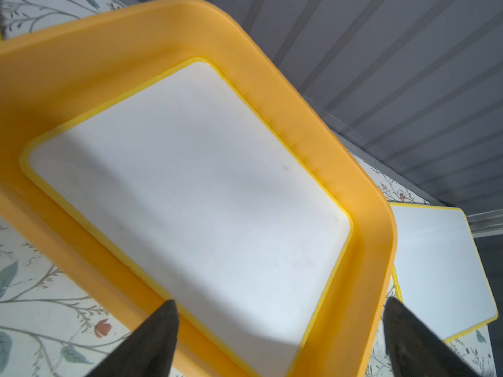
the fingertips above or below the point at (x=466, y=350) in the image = Above.
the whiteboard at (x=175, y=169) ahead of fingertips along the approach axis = 15 centimetres.
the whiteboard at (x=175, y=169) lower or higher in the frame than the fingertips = Higher.
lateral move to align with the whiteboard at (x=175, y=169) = Left: 10 centimetres.
